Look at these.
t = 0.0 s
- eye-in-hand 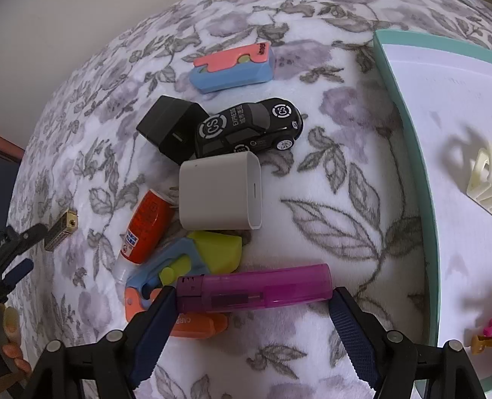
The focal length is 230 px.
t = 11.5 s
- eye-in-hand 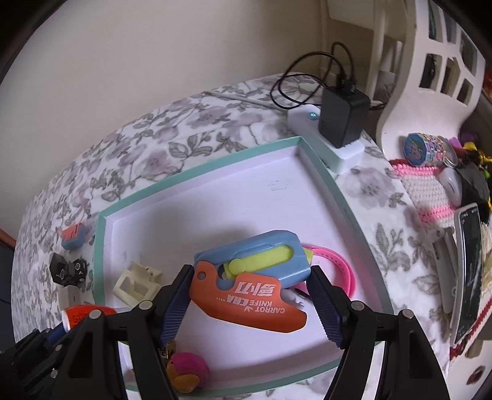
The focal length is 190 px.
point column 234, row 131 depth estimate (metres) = 0.27
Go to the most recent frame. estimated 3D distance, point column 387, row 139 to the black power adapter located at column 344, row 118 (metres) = 0.14
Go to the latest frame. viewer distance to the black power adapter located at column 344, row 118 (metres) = 0.16
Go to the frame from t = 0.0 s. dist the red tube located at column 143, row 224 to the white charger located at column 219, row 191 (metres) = 0.07
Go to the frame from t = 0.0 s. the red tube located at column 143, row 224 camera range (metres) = 0.15
